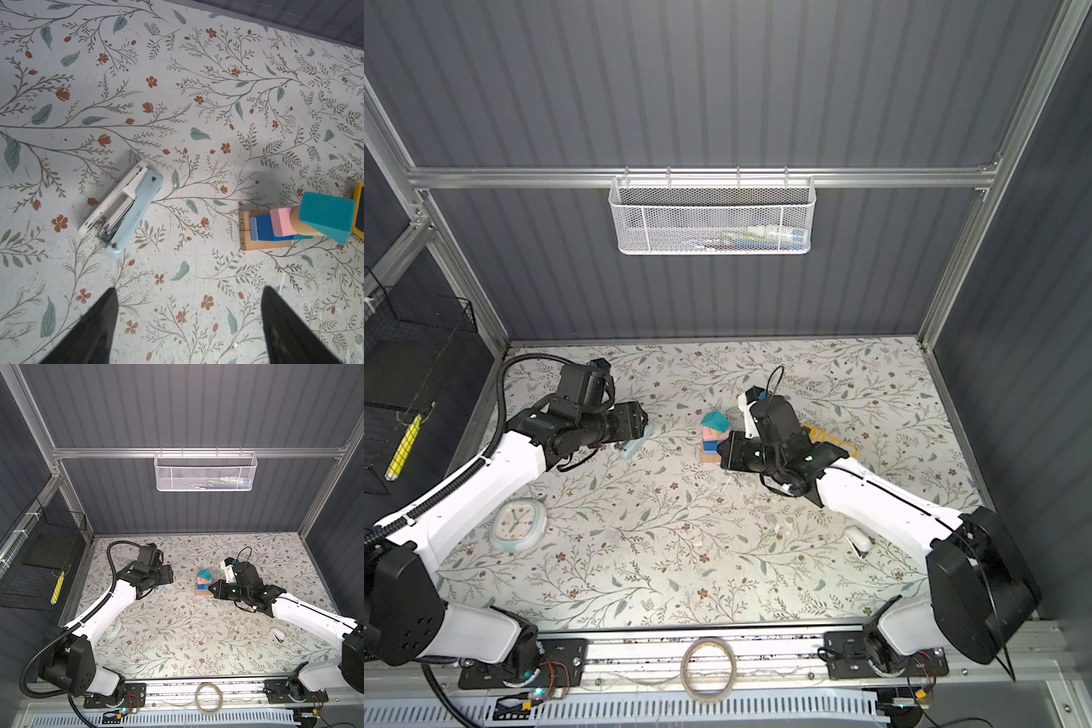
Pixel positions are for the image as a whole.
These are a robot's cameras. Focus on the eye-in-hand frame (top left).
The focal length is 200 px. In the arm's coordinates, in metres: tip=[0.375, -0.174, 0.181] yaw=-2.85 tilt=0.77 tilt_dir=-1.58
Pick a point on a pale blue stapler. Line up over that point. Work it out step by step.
Pale blue stapler: pixel (124, 214)
Where the gripper would land: (149, 264)
Offset right in the picture ≈ -0.031 m
Offset up in the picture ≈ 0.052 m
Picture right, in the arm's axes = (cos(yaw), sin(yaw)) = (cos(-2.85), sin(-2.85)) = (-0.958, -0.287)
Picture up, in the arm's axes = (-sin(yaw), cos(yaw)) = (0.287, -0.958)
Move = offset right × picture right + offset up × picture up = -0.031 × (-0.958, -0.287) + 0.052 × (0.287, -0.958) = (0.045, -0.041) m
Target = tip + move = (0.375, -0.174) + (0.045, -0.041) = (0.420, -0.215) m
Length of the move = √(0.045² + (-0.041)²) = 0.061 m
Lined up to begin with (within 0.02 m)? 0.061 ≥ 0.02, so no
